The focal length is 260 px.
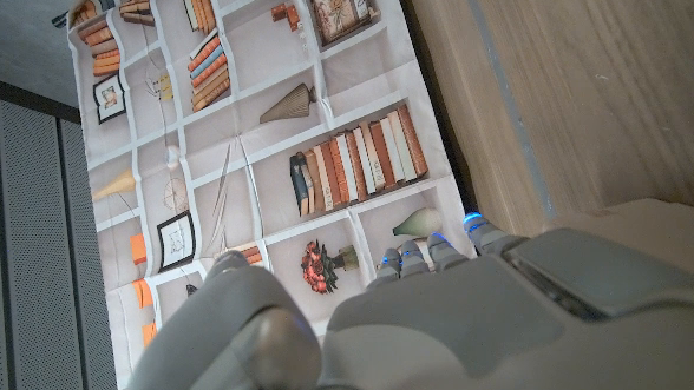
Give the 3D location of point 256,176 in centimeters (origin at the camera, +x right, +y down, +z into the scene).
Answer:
(-19.1, -3.6, 55.5)

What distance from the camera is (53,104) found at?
1202mm

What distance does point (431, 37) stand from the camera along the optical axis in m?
0.458

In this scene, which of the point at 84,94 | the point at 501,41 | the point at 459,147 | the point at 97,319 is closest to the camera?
the point at 501,41

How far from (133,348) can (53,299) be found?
0.775 metres

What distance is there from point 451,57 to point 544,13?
0.216m

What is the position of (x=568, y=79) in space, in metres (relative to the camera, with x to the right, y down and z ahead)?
(0.143, -0.068, 0.173)

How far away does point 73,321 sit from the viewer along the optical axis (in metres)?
1.023

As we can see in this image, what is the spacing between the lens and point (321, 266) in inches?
19.58

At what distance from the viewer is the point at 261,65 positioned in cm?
60.2

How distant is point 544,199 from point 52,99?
1.851m

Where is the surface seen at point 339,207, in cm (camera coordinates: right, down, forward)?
(-1.4, 2.3, 49.1)

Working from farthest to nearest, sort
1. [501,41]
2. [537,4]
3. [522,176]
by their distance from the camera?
1. [522,176]
2. [501,41]
3. [537,4]

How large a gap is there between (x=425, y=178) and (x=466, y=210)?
0.088 metres

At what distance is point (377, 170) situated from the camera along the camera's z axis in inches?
19.07

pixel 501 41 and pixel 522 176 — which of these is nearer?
pixel 501 41

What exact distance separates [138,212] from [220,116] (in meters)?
0.291

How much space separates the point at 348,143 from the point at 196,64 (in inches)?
16.98

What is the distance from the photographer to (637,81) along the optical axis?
5.06 inches

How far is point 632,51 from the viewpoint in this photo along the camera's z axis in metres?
0.128

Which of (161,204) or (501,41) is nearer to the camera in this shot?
(501,41)

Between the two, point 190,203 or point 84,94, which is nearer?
point 190,203

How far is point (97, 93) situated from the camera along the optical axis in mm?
699
